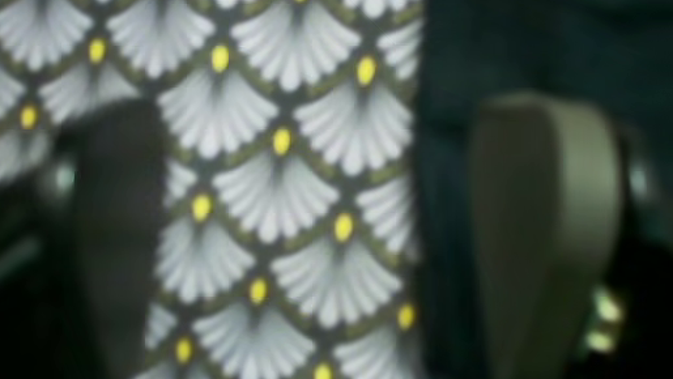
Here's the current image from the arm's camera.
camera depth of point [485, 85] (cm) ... 16.9
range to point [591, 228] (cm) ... 8.1
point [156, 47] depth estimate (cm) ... 19.1
